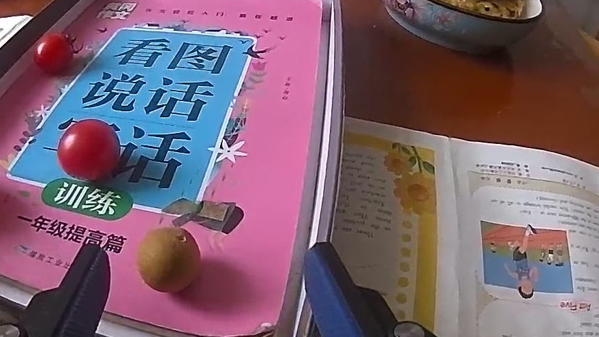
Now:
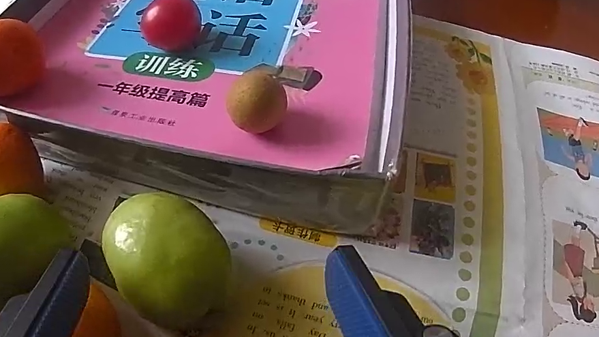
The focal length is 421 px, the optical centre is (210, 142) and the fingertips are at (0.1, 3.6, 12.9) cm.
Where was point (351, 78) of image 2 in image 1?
[274, 217]
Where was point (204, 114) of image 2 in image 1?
[119, 263]
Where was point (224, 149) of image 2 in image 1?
[136, 311]
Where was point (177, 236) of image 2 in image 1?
out of view
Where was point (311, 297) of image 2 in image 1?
out of view
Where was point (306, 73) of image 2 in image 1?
[227, 210]
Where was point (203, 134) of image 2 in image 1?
[116, 289]
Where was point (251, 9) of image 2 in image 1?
[176, 125]
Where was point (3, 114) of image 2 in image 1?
out of view
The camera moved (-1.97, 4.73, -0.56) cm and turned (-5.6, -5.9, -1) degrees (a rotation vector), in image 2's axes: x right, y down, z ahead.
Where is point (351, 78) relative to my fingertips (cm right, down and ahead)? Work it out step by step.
Same point in image 1: (274, 217)
Lens distortion: small
Without the rotation = (274, 217) rotated by (5.6, 5.9, 1) degrees = (317, 178)
Shift in y = 178 − 78 = 100 px
Pixels from centre = 178 − 142 = 36 px
Depth = (focal length × move down − pixels from centre × move ahead) ÷ shift = (421 × 4.73 − 36 × (-0.56)) ÷ 100 = (1991.33 − (-20.16)) ÷ 100 = 2011.49 ÷ 100 = 20.1 cm
Right of the camera ≈ 7.1 cm
Down from the camera ≈ -3.2 cm
From the fingertips = (right, down, depth) − fingertips = (7.1, -3.2, 20.1) − (0.1, 3.6, 12.9) = (7.0, -6.8, 7.2) cm
Would the fingertips close on that exact spot? no
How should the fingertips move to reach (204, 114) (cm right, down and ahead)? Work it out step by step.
Same point in image 1: (119, 263)
Lens distortion: small
Without the rotation = (119, 263) rotated by (5.6, 5.9, 1) degrees = (163, 217)
Shift in y = 217 − 114 = 103 px
Pixels from centre = 217 − 142 = 75 px
Depth = (focal length × move down − pixels from centre × move ahead) ÷ shift = (421 × 4.73 − 75 × (-0.56)) ÷ 103 = (1991.33 − (-42)) ÷ 103 = 2033.33 ÷ 103 = 19.7 cm
Right of the camera = (x − centre x) × depth ÷ focal length = (204 − 210) × 19.7 ÷ 421 = -0.3 cm
Down from the camera = (y − centre y) × depth ÷ focal length = (114 − 142) × 19.7 ÷ 421 = -1.3 cm
From the fingertips = (right, down, depth) − fingertips = (-0.3, -1.3, 19.7) − (0.1, 3.6, 12.9) = (-0.4, -4.9, 6.8) cm
Would the fingertips close on that exact spot? no
